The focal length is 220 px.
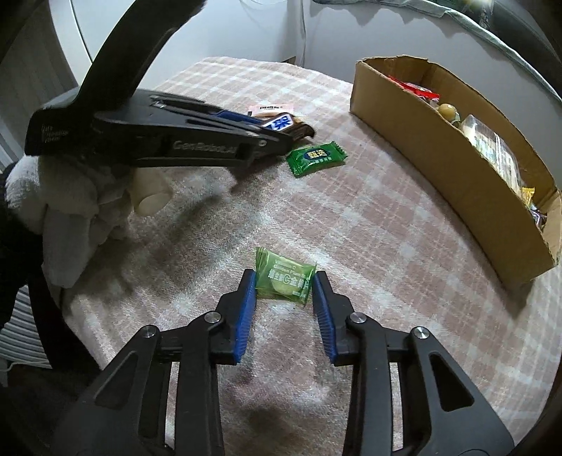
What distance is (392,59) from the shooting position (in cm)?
17.2

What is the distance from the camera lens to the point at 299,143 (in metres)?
0.18

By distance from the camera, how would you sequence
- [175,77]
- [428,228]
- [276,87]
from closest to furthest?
[428,228] → [276,87] → [175,77]

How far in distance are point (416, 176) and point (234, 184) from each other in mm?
158

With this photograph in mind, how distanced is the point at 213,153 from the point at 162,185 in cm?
4.8

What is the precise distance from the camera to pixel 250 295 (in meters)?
0.10

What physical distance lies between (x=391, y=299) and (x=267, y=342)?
0.08m

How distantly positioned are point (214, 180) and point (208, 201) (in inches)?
0.81

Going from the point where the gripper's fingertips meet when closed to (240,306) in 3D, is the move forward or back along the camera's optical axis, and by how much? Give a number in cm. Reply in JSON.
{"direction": "back", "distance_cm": 4.2}

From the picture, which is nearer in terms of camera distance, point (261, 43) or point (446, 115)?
point (446, 115)

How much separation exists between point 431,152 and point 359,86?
9.4 cm

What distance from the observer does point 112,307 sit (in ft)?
0.38

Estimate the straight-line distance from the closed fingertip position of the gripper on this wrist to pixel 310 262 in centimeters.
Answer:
2.0

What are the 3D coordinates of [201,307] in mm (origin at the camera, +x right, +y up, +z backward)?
(-49, -53, -120)

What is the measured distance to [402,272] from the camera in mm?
127

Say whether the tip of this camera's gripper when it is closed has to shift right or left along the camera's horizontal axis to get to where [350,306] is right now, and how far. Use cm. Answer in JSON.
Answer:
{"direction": "right", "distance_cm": 2.9}

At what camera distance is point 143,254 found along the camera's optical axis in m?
0.14

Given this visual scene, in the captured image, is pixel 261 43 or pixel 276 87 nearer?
pixel 276 87

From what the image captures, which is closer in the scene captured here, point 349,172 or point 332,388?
point 332,388

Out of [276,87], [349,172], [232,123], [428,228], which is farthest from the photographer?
[276,87]

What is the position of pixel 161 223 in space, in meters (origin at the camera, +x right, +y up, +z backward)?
(-0.093, -0.001, -0.149)

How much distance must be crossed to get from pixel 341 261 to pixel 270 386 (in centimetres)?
8.9

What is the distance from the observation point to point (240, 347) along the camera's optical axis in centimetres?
7.0

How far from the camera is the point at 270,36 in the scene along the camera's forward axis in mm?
473

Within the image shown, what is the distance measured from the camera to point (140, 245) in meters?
0.14

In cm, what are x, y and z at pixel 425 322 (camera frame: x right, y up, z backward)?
(9.4, -6.6, -10.7)

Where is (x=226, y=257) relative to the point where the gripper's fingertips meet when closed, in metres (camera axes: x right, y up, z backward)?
(-0.037, 0.013, -0.006)
